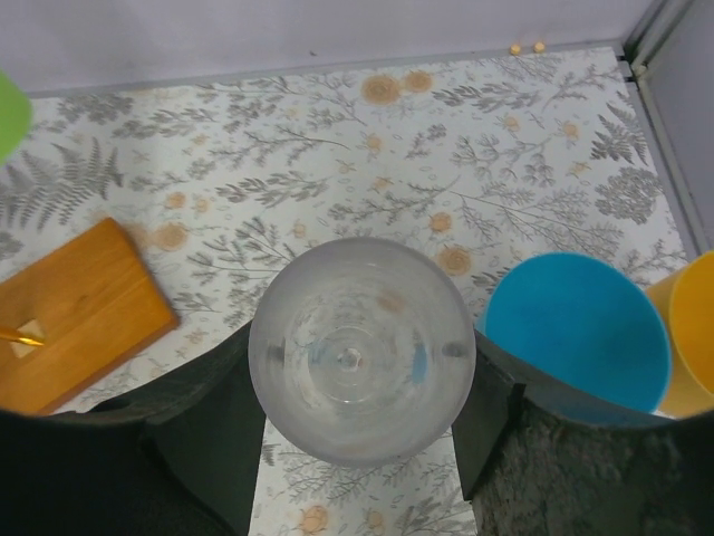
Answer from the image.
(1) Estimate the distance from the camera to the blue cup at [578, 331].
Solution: 23.6 cm.
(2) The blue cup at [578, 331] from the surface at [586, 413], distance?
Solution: Straight line: 18.5 cm.
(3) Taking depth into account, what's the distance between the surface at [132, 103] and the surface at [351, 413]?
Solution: Looks like 47.7 cm.
